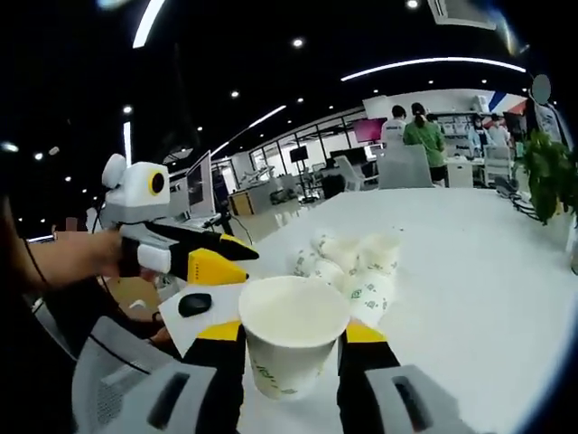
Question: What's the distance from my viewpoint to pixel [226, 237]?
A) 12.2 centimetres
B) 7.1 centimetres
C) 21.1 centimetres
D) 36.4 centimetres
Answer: C

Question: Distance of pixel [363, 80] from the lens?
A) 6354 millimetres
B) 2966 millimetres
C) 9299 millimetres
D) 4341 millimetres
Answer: B

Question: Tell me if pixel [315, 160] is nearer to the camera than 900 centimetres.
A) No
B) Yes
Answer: B

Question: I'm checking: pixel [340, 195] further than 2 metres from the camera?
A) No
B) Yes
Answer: A

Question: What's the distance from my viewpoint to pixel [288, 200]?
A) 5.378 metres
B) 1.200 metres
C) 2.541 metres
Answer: A

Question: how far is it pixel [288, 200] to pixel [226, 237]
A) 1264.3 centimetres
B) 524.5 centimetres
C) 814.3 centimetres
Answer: B

